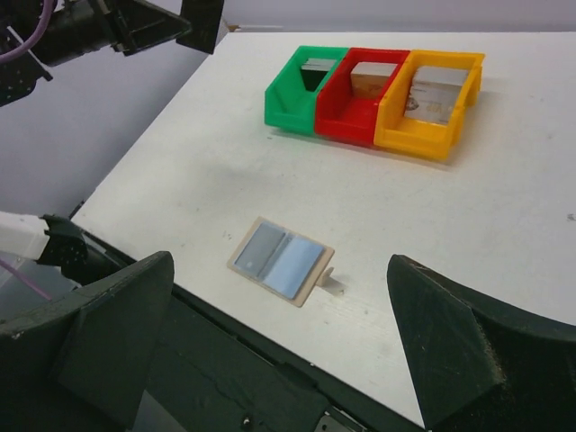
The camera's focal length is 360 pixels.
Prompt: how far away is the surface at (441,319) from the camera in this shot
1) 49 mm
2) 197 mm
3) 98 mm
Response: 3

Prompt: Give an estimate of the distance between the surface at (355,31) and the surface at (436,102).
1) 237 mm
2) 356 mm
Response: 2

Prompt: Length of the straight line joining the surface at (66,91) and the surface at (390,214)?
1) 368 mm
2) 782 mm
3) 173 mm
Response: 2

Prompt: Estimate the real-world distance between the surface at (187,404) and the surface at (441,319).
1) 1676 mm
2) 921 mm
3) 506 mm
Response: 3

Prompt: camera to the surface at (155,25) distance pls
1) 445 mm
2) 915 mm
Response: 1

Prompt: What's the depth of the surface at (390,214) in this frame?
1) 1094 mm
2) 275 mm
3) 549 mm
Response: 3

